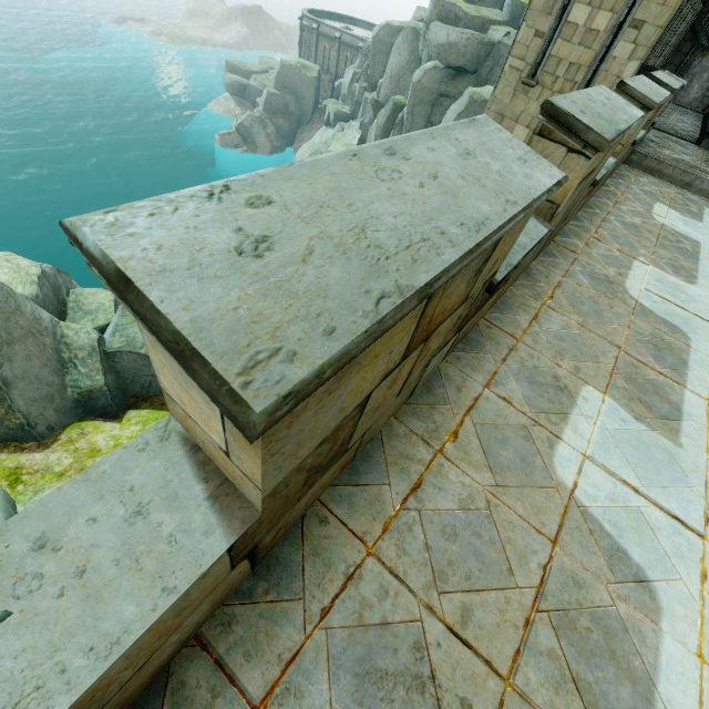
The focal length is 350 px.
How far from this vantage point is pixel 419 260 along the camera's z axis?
45.7 inches

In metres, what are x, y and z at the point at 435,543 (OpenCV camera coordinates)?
(0.54, 1.25, 2.35)

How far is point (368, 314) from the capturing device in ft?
3.13

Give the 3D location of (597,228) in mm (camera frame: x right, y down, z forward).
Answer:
(4397, -2274, 6410)

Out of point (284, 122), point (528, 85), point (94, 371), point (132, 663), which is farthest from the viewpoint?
point (284, 122)

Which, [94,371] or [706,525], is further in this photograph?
[94,371]

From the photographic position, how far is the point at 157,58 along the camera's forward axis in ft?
202

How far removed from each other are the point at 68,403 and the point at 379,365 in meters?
14.8

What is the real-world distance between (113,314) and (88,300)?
51.1 inches

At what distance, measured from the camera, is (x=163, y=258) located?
829mm

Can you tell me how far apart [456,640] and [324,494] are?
1110 millimetres

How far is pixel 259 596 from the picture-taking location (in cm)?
197

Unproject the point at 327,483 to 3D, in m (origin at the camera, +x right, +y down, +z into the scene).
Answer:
(-0.18, 0.84, 2.29)

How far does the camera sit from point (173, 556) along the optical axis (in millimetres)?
1252

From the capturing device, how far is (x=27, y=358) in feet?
37.1

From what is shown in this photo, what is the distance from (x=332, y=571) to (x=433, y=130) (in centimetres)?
251

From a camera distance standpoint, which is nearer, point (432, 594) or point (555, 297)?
point (432, 594)

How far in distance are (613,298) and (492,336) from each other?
2.37 meters

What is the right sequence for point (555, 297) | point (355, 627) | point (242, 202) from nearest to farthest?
point (242, 202)
point (355, 627)
point (555, 297)

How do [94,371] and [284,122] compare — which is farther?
[284,122]

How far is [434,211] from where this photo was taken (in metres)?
1.37

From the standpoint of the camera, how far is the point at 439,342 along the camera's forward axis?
2.49 metres

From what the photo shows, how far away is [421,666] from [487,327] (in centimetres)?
307
